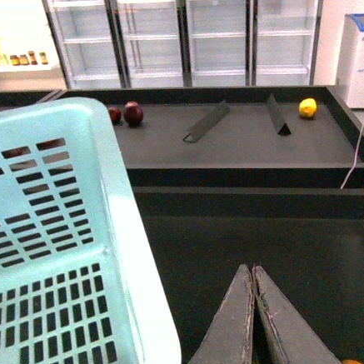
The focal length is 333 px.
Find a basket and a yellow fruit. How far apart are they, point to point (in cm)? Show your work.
Basket: pixel (40, 251), depth ≈ 35.9 cm
Yellow fruit: pixel (307, 107), depth ≈ 122.6 cm
Offset in the image plane ≈ 65.4 cm
Depth offset = 122.6 − 35.9 = 86.7 cm
Distance = √(offset in the image plane² + depth offset²) = √(65.4² + 86.7²) = 108.6 cm
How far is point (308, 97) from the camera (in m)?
1.38
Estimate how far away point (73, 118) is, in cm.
27.7
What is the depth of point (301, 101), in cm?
139.5
